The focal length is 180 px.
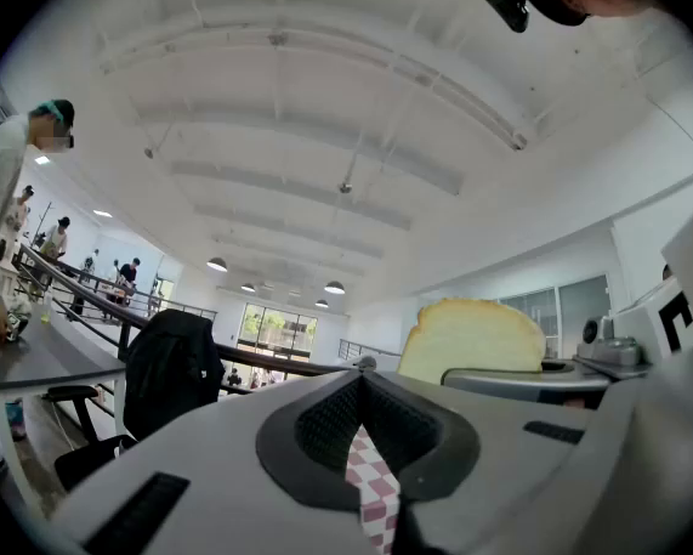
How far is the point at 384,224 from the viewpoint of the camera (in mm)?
3686

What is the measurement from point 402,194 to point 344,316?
465.7 centimetres

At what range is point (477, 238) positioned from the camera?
6.573 ft

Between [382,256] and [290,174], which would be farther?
[382,256]

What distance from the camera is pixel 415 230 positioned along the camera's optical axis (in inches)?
138.23

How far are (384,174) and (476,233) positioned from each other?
63.21 inches

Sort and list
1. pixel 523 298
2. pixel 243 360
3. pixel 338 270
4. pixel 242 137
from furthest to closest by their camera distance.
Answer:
1. pixel 338 270
2. pixel 523 298
3. pixel 242 137
4. pixel 243 360

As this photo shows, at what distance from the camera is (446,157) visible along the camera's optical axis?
2013 mm

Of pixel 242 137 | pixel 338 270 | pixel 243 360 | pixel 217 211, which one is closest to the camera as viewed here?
pixel 243 360

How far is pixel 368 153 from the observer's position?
213.5 cm

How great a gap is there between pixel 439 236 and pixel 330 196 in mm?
2098

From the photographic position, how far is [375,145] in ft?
7.010

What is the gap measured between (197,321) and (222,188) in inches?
151.74

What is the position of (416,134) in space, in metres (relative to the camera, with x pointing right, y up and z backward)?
(0.839, 1.794, -1.848)

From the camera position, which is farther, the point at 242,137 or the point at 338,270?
the point at 338,270

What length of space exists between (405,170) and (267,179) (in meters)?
2.482

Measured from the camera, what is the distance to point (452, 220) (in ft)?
8.322

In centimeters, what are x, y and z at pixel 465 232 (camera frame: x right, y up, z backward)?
(165.5, 64.7, -223.2)

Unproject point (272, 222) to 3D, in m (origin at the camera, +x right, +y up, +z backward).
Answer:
(-1.813, 1.336, -4.266)

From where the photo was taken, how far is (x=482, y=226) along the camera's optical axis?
1948 mm

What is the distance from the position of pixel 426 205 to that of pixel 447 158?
1.027 metres

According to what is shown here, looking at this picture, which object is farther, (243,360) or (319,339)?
(319,339)

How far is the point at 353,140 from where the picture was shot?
81.95 inches
